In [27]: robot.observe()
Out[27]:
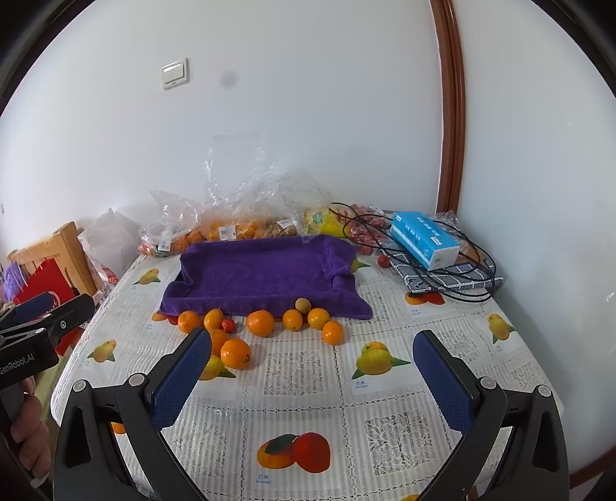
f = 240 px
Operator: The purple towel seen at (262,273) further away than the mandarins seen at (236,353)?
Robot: yes
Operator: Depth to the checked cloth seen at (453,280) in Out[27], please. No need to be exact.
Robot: 412 millimeters
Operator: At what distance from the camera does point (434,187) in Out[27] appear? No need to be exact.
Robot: 668 millimeters
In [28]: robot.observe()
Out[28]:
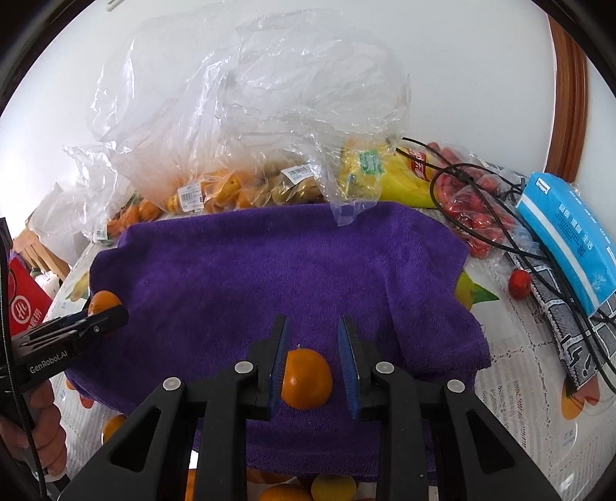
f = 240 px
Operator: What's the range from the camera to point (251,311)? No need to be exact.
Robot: 182 millimeters
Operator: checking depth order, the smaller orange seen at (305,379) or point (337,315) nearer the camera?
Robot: the smaller orange seen at (305,379)
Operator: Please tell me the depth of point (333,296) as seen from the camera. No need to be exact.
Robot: 183 millimeters
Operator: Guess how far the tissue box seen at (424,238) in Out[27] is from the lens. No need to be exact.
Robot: 442 millimeters
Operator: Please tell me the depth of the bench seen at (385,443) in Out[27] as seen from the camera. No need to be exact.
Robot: 201 millimeters
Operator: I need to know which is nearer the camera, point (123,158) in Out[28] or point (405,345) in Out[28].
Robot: point (405,345) in Out[28]
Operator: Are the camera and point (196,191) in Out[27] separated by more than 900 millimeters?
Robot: no
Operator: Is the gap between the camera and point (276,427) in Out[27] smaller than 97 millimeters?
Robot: no
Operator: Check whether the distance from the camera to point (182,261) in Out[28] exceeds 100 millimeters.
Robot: yes
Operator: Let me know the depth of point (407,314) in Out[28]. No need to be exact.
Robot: 145 millimeters
